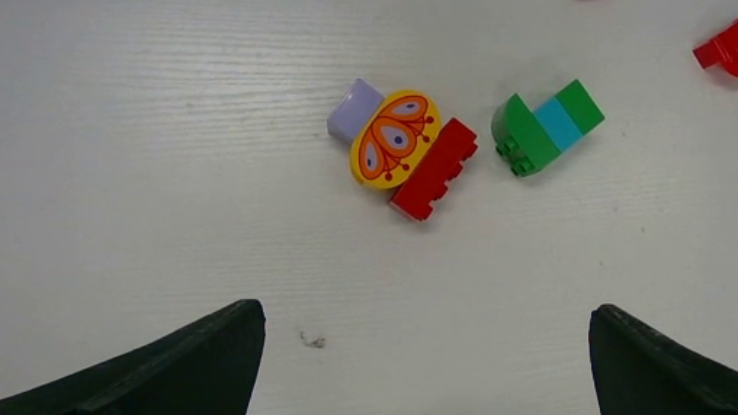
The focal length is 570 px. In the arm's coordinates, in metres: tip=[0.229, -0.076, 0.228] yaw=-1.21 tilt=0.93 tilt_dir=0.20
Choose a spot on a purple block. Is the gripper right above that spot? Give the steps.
Purple block: at (347, 121)
Where the gripper would land: (363, 287)
Offset right in the picture ≈ -0.012 m
Offset up in the picture ≈ 0.096 m
Picture right, in the arm's axes = (cos(yaw), sin(yaw)) = (cos(-1.21), sin(-1.21)) = (0.353, -0.936)
Picture up, in the arm's axes = (-sin(yaw), cos(yaw)) = (0.936, 0.353)
Move = offset right × picture right + offset up × picture up = -0.012 × (0.353, -0.936) + 0.096 × (0.936, 0.353) = (0.086, 0.045) m
New position = tip + move = (0.229, -0.076) + (0.086, 0.045) = (0.315, -0.031) m
Distance to move = √(0.086² + 0.045²) = 0.097 m
Lined up (within 0.02 m)? 0.097 ≥ 0.02, so no
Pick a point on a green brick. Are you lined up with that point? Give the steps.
Green brick: at (573, 96)
Where the gripper would land: (363, 287)
Offset right in the picture ≈ 0.125 m
Offset up in the picture ≈ 0.119 m
Picture right, in the arm's axes = (cos(yaw), sin(yaw)) = (cos(-1.21), sin(-1.21)) = (0.353, -0.936)
Picture up, in the arm's axes = (-sin(yaw), cos(yaw)) = (0.936, 0.353)
Move = offset right × picture right + offset up × picture up = 0.125 × (0.353, -0.936) + 0.119 × (0.936, 0.353) = (0.156, -0.075) m
New position = tip + move = (0.229, -0.076) + (0.156, -0.075) = (0.385, -0.151) m
Distance to move = √(0.156² + (-0.075)²) = 0.173 m
Lined up (within 0.02 m)? 0.173 ≥ 0.02, so no
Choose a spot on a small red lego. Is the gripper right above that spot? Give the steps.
Small red lego: at (737, 48)
Where the gripper would land: (363, 287)
Offset right in the picture ≈ 0.253 m
Offset up in the picture ≈ 0.165 m
Picture right, in the arm's axes = (cos(yaw), sin(yaw)) = (cos(-1.21), sin(-1.21)) = (0.353, -0.936)
Picture up, in the arm's axes = (-sin(yaw), cos(yaw)) = (0.936, 0.353)
Move = offset right × picture right + offset up × picture up = 0.253 × (0.353, -0.936) + 0.165 × (0.936, 0.353) = (0.244, -0.179) m
New position = tip + move = (0.229, -0.076) + (0.244, -0.179) = (0.473, -0.255) m
Distance to move = √(0.244² + (-0.179)²) = 0.303 m
Lined up (within 0.02 m)? 0.303 ≥ 0.02, so no
